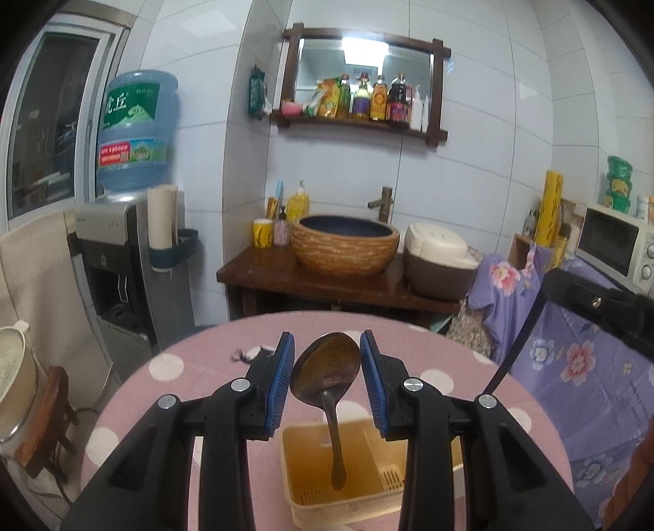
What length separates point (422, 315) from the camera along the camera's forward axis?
0.768 meters

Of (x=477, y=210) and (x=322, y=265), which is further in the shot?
(x=477, y=210)

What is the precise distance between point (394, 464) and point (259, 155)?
1089 mm

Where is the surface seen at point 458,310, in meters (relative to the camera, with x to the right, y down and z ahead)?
(0.413, 0.115, 0.713)

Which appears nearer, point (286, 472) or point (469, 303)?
point (286, 472)

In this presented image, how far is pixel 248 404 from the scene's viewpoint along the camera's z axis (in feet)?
0.232

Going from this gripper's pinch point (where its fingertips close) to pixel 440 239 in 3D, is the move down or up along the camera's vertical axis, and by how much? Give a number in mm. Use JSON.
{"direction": "up", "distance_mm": 134}

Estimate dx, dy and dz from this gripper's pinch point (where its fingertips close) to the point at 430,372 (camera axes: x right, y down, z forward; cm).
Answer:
(19.9, 15.6, 30.0)

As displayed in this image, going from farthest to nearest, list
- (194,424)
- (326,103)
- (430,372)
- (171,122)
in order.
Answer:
(326,103) > (171,122) > (430,372) > (194,424)

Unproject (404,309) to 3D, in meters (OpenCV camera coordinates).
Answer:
(0.243, 0.113, 0.766)

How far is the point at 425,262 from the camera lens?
66.7 centimetres

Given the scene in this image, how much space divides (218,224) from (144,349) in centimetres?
49.6

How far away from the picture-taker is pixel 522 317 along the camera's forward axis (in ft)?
2.116

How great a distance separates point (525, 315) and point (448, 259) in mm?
388

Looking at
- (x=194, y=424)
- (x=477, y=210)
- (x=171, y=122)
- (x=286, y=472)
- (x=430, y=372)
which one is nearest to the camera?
(x=194, y=424)

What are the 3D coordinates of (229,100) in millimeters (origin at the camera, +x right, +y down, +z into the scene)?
(-305, -541, 601)

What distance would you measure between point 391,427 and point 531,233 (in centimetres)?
135.6

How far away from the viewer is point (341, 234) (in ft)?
3.234

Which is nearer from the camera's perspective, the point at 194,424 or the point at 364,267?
the point at 194,424

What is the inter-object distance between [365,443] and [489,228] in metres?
1.228

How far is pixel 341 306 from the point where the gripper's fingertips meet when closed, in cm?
65.8

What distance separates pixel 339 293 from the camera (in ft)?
2.408

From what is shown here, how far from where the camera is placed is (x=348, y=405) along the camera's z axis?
0.354m

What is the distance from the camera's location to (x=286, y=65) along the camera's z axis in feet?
2.733

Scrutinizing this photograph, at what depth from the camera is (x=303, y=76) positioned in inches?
34.63

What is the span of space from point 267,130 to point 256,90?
0.288m

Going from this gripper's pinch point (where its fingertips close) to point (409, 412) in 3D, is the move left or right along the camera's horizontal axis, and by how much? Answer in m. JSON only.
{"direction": "right", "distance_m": 0.026}
